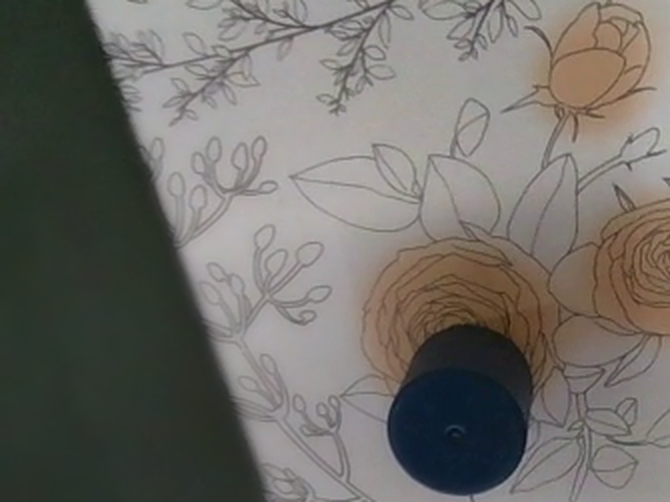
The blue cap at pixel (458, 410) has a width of 2 cm.
